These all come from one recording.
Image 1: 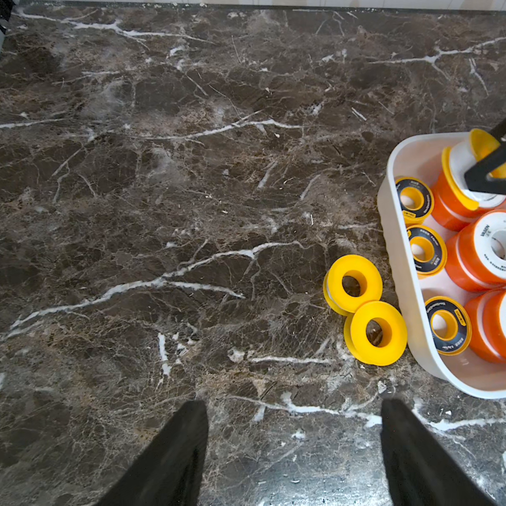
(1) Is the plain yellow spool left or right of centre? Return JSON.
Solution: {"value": "right"}
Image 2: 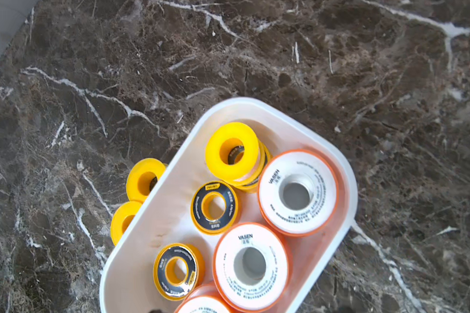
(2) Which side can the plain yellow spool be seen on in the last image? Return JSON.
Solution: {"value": "left"}
